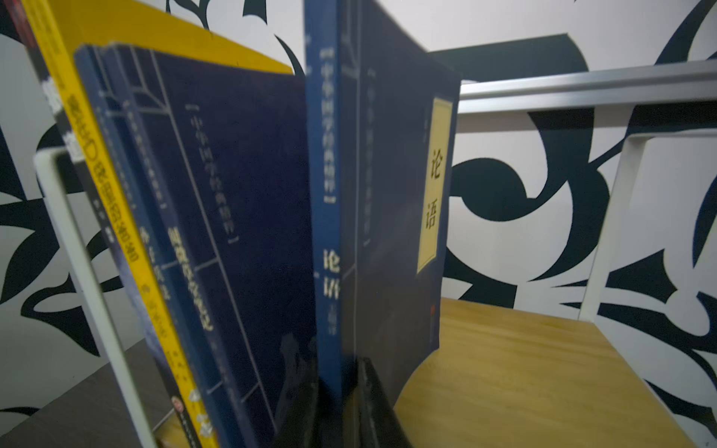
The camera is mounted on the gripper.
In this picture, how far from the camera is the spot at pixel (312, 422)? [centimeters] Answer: 6.6 cm.
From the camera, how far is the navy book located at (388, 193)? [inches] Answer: 3.7 in.
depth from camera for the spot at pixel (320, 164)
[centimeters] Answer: 6.3 cm.
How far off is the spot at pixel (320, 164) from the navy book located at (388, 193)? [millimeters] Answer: 39 mm.
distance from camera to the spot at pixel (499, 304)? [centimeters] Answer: 37.5 cm.
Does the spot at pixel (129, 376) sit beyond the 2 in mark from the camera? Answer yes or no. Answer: Yes.
